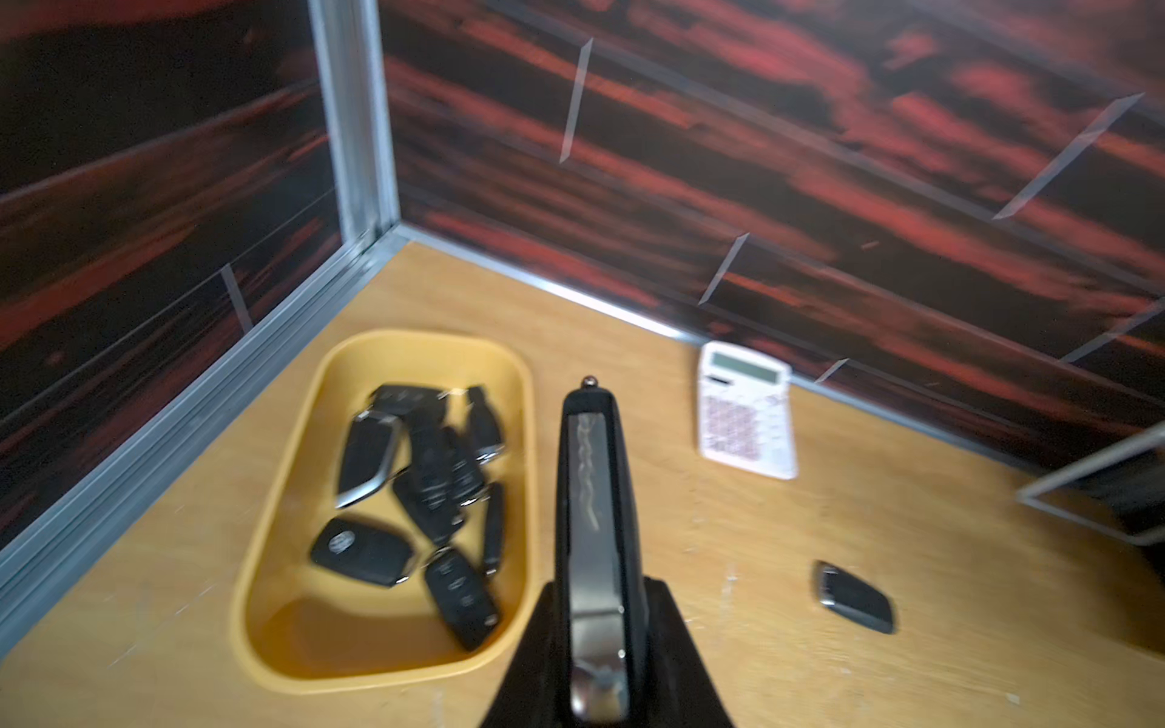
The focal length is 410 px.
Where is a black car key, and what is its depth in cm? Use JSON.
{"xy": [467, 608], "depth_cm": 28.9}
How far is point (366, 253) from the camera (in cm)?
50.6
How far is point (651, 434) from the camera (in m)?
0.455
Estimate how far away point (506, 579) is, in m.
0.311
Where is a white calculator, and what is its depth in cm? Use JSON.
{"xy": [746, 426], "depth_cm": 47.9}
